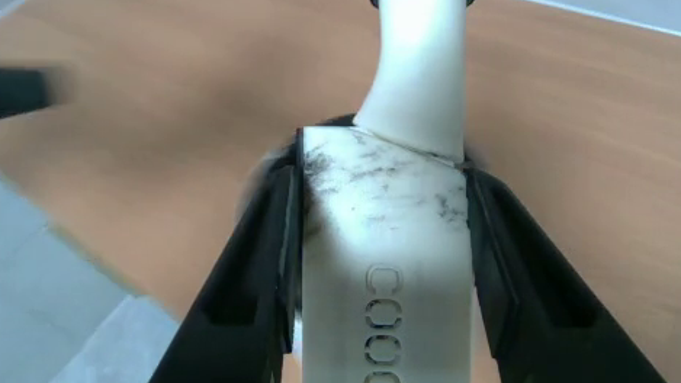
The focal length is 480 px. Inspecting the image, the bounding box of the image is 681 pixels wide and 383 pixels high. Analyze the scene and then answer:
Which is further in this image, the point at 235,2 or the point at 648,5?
the point at 235,2

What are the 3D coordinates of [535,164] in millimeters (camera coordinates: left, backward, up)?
(-211, -510, 29)

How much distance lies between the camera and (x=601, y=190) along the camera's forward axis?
48.0 centimetres

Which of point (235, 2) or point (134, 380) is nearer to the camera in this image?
point (235, 2)

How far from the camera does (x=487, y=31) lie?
63.6cm

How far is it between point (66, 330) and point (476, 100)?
1.29 meters

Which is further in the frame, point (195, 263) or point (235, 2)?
point (235, 2)

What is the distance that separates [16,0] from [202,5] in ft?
1.18

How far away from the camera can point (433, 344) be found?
0.12 m

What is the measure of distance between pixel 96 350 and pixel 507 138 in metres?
1.33

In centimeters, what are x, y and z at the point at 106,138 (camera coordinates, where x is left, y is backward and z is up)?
(32.2, -66.0, 7.3)

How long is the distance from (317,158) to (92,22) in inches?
35.53

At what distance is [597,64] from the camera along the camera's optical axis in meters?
0.57

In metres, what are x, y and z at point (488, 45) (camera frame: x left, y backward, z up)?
(-0.195, -0.622, 0.192)

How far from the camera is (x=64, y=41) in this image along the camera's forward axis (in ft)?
2.74

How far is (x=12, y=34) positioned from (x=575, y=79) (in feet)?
3.14

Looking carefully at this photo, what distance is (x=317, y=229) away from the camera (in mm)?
123

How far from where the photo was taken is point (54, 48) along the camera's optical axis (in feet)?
2.72

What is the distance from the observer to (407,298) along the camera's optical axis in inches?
4.74

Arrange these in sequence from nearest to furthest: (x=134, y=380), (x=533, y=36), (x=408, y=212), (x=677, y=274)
(x=408, y=212) < (x=677, y=274) < (x=533, y=36) < (x=134, y=380)

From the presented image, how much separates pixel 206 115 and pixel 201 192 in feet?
0.43

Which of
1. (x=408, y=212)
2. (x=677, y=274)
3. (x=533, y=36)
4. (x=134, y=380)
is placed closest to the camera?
(x=408, y=212)

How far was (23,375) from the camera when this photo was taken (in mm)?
1299
